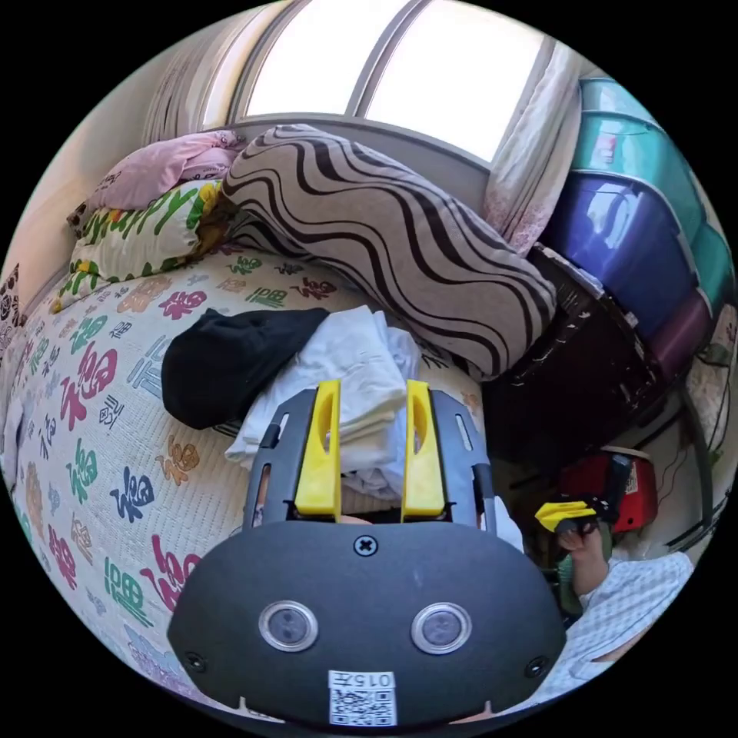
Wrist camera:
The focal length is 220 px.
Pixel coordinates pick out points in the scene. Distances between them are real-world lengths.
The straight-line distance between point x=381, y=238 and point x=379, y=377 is 13.6 inches.
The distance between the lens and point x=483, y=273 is 16.4 inches.
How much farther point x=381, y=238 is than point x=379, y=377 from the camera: 6.3 inches.
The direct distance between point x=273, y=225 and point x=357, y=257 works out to 12.2 inches.
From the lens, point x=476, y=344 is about 18.4 inches away.
